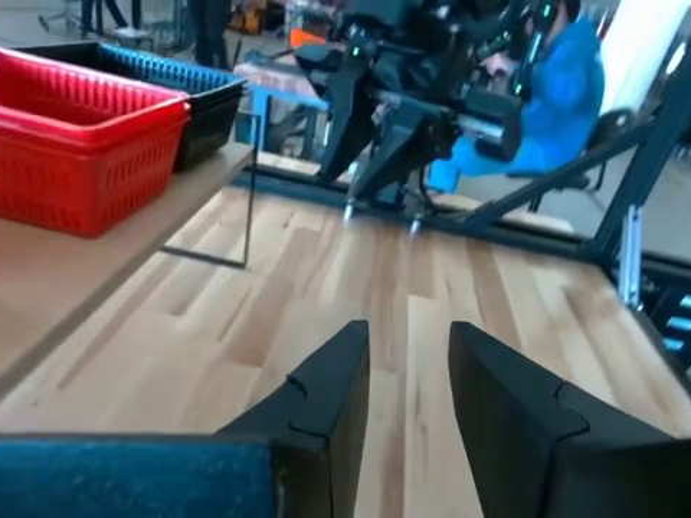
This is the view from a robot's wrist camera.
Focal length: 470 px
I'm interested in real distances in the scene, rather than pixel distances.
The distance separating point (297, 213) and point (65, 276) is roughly 19 inches.
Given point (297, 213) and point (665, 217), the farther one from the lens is point (665, 217).
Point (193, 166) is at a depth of 16 inches.
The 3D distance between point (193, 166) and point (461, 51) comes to 9 inches.
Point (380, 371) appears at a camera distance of 17 inches.
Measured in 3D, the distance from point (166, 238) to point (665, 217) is 135 inches.
